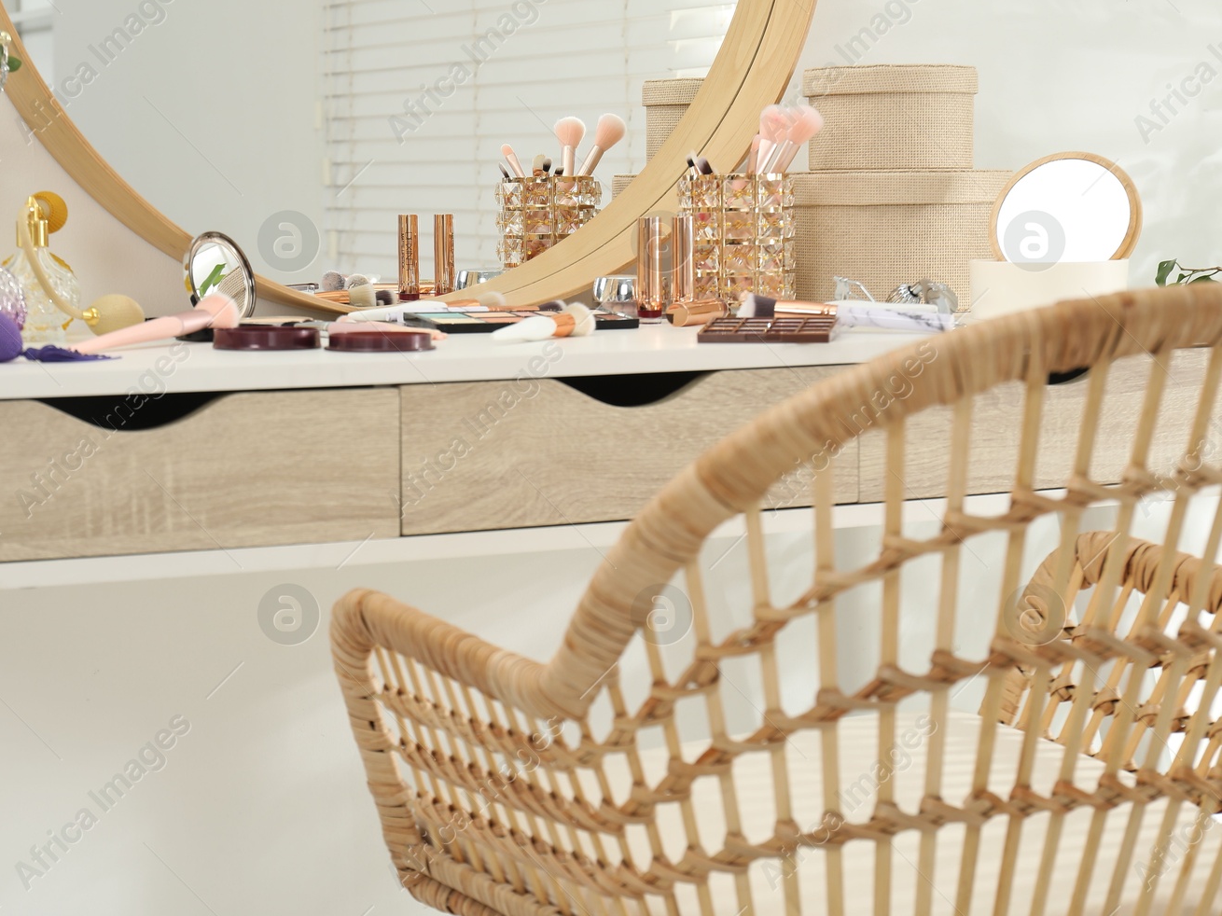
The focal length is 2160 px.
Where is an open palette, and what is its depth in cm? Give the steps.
Position in the image: (498, 319)
Edges: (403, 319), (639, 322)
Apparent span = sqrt((639 - 403)**2 + (322 - 319)**2) = 236 px
Real span ~ 18.6 cm
Depth = focal length * real span / apparent span = 2160 * 18.6 / 236 = 170.2 cm
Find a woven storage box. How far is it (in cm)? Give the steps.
Position in the image: (893, 229)
Edges: (797, 242), (988, 215)
Apparent span = sqrt((988 - 797)**2 + (242 - 215)**2) = 193 px
Real span ~ 17.4 cm
Depth = focal length * real span / apparent span = 2160 * 17.4 / 193 = 194.7 cm
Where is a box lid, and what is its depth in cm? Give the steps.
Position in the image: (898, 187)
Edges: (794, 187), (1009, 180)
Apparent span = sqrt((1009 - 794)**2 + (187 - 180)**2) = 215 px
Real span ~ 19.3 cm
Depth = focal length * real span / apparent span = 2160 * 19.3 / 215 = 193.9 cm
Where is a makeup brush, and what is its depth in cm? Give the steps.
Position in the image: (170, 326)
Edges: (76, 351), (236, 307)
Apparent span = sqrt((236 - 76)**2 + (351 - 307)**2) = 166 px
Real span ~ 12.5 cm
Depth = focal length * real span / apparent span = 2160 * 12.5 / 166 = 162.7 cm
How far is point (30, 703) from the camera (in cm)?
190.7
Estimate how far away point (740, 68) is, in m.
2.04
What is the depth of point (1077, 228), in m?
1.86
